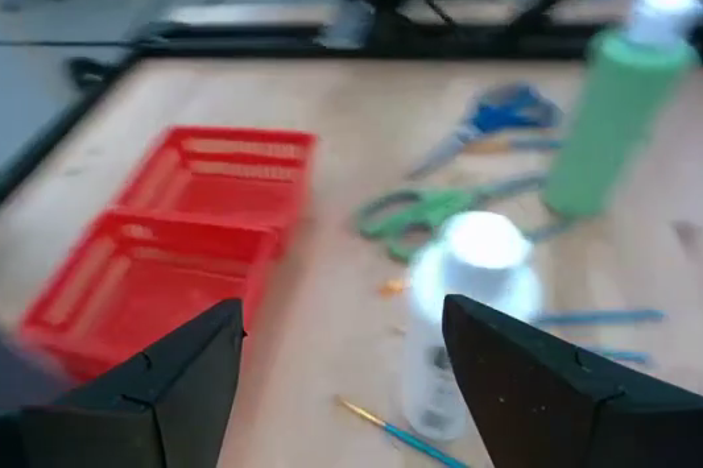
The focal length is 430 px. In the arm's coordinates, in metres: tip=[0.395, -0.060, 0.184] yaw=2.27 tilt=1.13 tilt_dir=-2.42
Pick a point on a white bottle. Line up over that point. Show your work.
White bottle: pixel (471, 264)
Where the gripper would land: below the image
Offset right in the image ≈ 0.049 m
Offset up in the image ≈ 0.036 m
Image right, in the arm's axes = (cos(yaw), sin(yaw)) = (cos(2.27), sin(2.27)) = (-0.644, 0.765)
Image up, in the arm's axes = (-sin(yaw), cos(yaw)) = (-0.765, -0.644)
Move = offset right × image right + offset up × image up = 0.049 × (-0.644, 0.765) + 0.036 × (-0.765, -0.644) = (-0.059, 0.014) m
New position = tip + move = (0.395, -0.060) + (-0.059, 0.014) = (0.336, -0.046) m
Length of the move = √((-0.059)² + 0.014²) = 0.061 m
Lined up before moving (within 0.02 m)? 0.061 ≥ 0.02, so no
